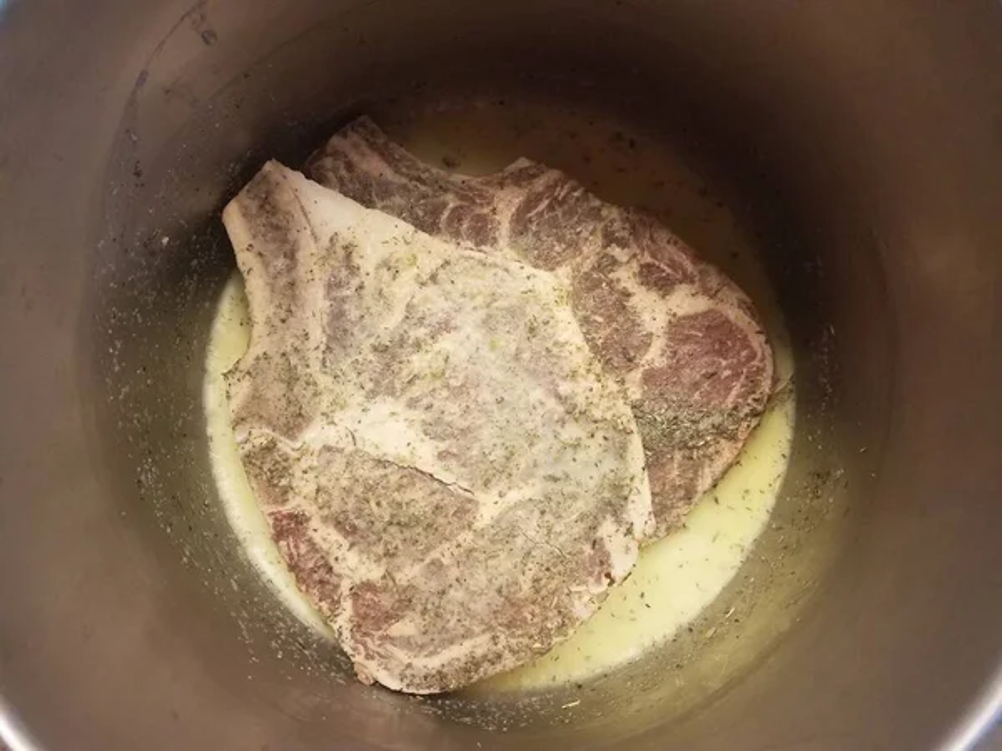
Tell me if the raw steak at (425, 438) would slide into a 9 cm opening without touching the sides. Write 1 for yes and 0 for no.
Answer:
0
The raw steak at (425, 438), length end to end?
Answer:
Approximately 22.0 cm
